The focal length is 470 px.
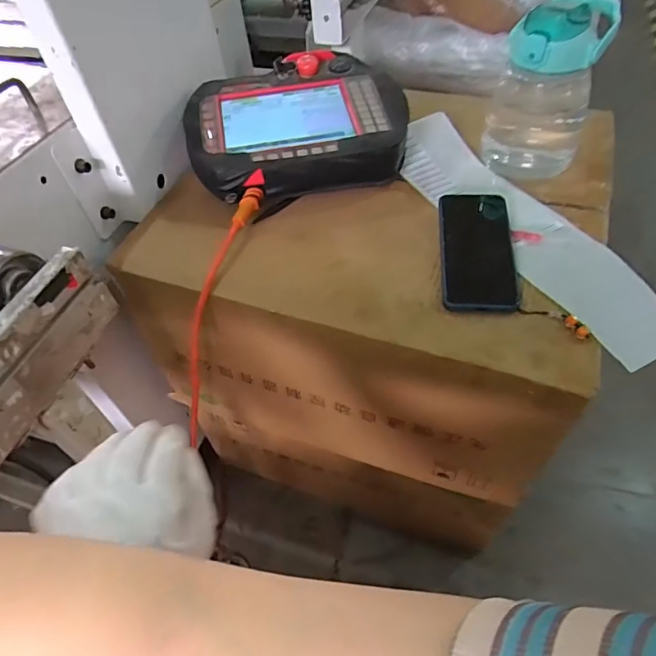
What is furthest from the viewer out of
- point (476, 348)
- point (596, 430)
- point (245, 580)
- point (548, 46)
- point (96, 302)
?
point (596, 430)

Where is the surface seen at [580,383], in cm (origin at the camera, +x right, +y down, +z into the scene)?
(22.5, 4.9, 42.4)

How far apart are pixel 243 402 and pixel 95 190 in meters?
0.34

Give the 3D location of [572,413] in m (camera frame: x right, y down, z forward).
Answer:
(0.239, 0.084, 0.462)

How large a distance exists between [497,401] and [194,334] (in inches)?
13.12

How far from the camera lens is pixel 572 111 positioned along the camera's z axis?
0.57 meters

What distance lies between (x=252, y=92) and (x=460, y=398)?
0.48 meters

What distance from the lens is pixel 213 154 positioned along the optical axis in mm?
569

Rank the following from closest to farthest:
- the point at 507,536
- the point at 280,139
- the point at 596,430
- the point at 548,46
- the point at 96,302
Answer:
the point at 96,302 < the point at 548,46 < the point at 280,139 < the point at 507,536 < the point at 596,430

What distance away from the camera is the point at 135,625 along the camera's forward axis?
18.9cm

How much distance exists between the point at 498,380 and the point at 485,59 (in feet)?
2.63

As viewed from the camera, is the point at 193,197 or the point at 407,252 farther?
the point at 193,197

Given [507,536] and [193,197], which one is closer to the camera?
[193,197]

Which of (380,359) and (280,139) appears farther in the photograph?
(280,139)

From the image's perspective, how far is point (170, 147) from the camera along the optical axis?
2.115 feet

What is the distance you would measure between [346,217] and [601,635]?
0.49 metres

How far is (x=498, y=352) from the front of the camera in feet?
1.48

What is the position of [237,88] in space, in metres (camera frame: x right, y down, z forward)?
(-0.123, -0.324, 0.642)

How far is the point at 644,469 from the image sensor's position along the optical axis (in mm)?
1012

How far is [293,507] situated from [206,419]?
0.26 meters

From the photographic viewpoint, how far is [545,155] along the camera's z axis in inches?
26.16

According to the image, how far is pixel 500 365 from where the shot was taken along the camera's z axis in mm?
444

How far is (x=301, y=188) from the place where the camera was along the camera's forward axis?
598 mm
